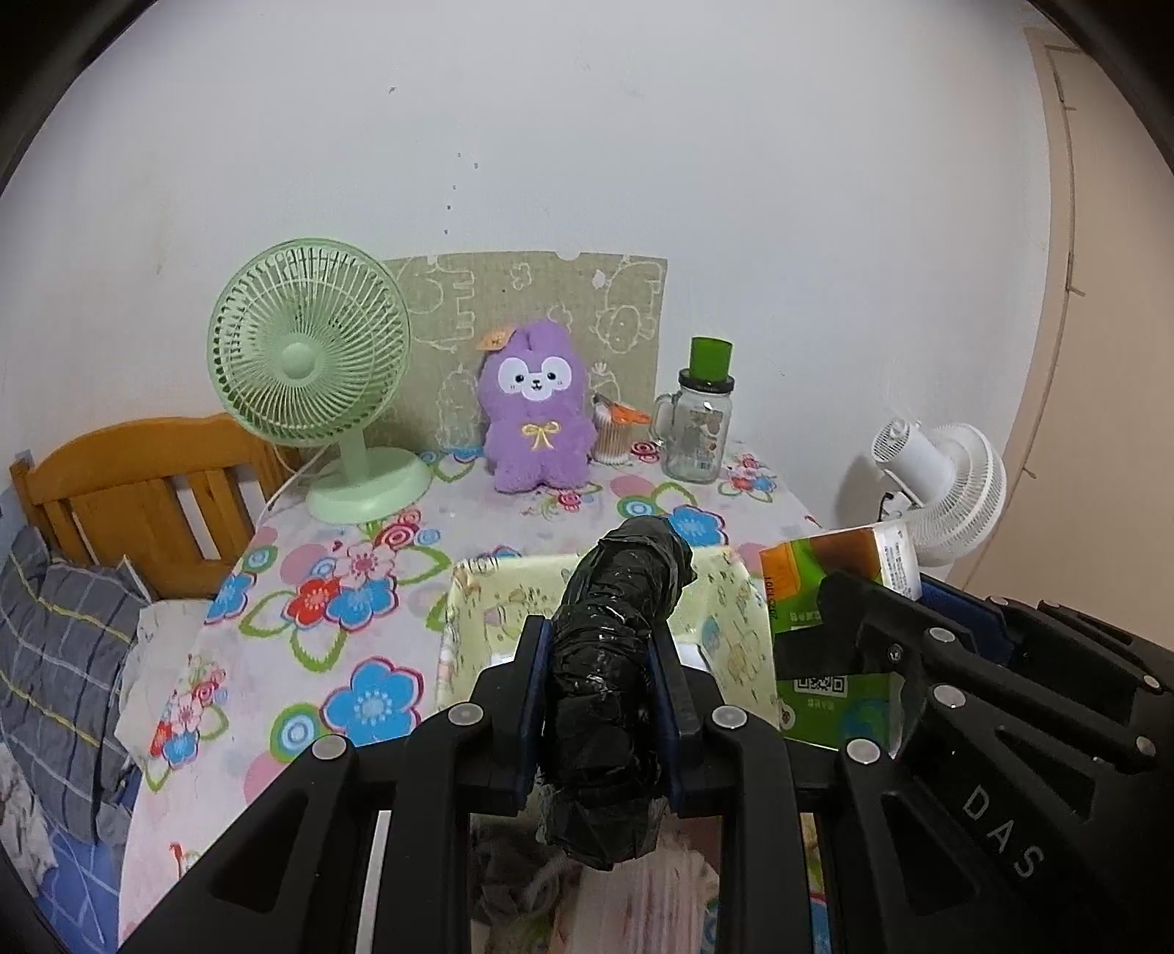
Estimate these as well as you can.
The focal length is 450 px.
Should the green fan go left or right if it is to be horizontally centred in this photo?
right
To place the pale yellow-green fabric box located at (507,588) at the cotton swab tub located at (617,434), would a person move it down or up in the picture?
up
Which 3D move takes the black plastic roll located at (617,661) to the green fan located at (316,382), stated as camera left/right, up/down and forward/back distances? [centimetres] Use signs: + is right and up and forward.
[-26.1, 15.3, 25.6]
In the image, to move the purple plush toy to the black plastic roll, is the direction down or up?
down
Does the width of the purple plush toy fall short of 20 centimetres?
yes
relative to the cotton swab tub located at (617,434), is the green fan left or right in the picture?
left
So to get the purple plush toy to the pale yellow-green fabric box located at (507,588), are we moving it closer to the camera or farther from the camera?
closer
Across the image, toward the purple plush toy, which way does the green fan need to go? Left or right?
right
